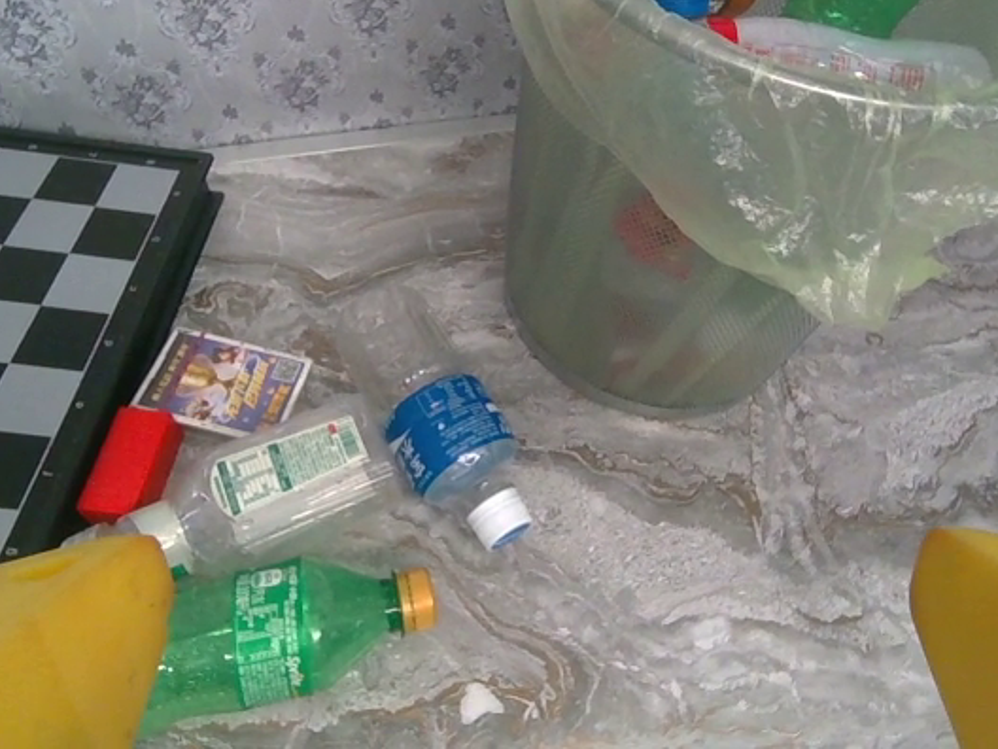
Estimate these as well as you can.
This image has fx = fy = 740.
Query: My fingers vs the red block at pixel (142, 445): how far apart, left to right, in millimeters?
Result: Left 214 mm
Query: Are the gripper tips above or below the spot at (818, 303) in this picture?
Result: Below
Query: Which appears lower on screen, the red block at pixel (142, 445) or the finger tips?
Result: The finger tips
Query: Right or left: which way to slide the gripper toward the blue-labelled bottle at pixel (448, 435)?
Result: Left
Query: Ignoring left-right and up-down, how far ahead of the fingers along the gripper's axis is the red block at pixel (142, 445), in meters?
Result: Approx. 0.256 m
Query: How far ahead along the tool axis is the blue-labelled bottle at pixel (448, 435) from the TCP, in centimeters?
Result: Approx. 25.4 cm
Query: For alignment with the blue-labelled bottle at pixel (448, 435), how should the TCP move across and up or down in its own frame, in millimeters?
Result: Left 46 mm and down 164 mm
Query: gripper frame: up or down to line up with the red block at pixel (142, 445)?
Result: Down
